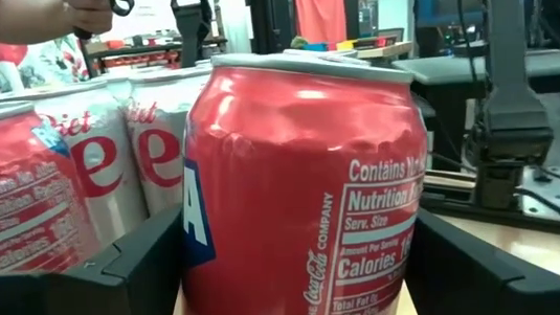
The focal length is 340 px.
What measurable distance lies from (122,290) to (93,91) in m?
0.140

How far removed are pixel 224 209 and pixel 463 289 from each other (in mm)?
55

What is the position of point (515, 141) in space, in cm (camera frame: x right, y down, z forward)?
(30.6, -2.0, 45.2)

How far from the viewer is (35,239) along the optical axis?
102 mm

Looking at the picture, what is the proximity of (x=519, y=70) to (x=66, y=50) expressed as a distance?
85.48 inches

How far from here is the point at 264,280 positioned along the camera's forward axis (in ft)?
0.251

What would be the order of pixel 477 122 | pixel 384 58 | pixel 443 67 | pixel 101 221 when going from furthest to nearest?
pixel 384 58, pixel 443 67, pixel 477 122, pixel 101 221

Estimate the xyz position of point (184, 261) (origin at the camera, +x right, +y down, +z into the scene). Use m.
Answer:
(-0.025, 0.027, 0.086)

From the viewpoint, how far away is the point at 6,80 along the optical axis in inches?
61.01

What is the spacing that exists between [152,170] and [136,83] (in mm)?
44

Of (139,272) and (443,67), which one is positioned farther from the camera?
(443,67)

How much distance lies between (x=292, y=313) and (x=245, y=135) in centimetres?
4.3

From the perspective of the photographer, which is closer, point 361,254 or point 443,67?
point 361,254

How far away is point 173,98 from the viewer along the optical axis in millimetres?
157

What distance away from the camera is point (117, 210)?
175mm

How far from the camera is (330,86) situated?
0.244 ft

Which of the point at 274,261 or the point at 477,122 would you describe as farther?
the point at 477,122

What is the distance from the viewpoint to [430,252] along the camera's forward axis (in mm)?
85

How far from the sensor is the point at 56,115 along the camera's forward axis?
152mm

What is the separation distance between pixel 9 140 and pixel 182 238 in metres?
0.064

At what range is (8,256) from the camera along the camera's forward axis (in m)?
0.096

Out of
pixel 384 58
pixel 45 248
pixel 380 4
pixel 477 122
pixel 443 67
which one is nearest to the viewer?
pixel 45 248

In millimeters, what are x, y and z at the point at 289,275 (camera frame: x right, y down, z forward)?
(2, 27, 76)
